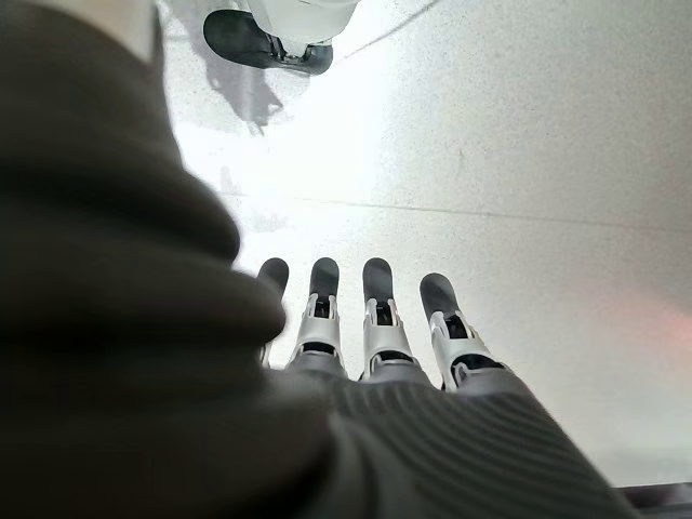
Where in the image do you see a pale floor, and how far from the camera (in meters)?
(x=541, y=131), 0.552 meters
